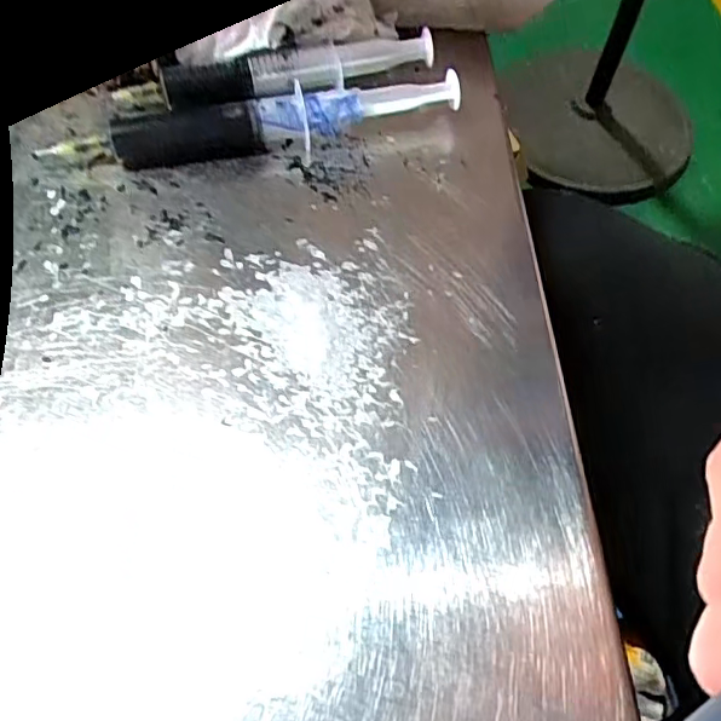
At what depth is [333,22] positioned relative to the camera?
0.963 ft

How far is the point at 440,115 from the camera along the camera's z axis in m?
0.30

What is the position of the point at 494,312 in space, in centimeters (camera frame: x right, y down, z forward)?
(5.0, -1.8, 25.1)

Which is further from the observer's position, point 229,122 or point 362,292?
point 229,122

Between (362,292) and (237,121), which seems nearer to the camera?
(362,292)

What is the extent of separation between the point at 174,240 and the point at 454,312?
4.42 inches

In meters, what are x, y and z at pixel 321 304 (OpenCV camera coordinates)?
(-0.015, -0.021, 0.249)

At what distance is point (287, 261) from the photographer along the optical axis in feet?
0.85

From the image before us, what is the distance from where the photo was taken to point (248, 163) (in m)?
0.28

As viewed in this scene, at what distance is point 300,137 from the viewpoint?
0.929 ft

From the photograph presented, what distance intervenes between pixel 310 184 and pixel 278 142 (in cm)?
2.4

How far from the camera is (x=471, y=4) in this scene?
1.108ft

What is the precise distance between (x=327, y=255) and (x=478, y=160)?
90 millimetres

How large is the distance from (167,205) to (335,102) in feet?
0.27

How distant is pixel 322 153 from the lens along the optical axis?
0.29 m

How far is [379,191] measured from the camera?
280mm

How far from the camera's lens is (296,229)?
0.27 metres

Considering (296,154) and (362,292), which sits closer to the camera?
(362,292)

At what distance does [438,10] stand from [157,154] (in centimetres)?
16.5

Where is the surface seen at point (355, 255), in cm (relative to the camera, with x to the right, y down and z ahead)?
(-0.2, -4.1, 26.1)

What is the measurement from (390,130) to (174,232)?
0.339ft
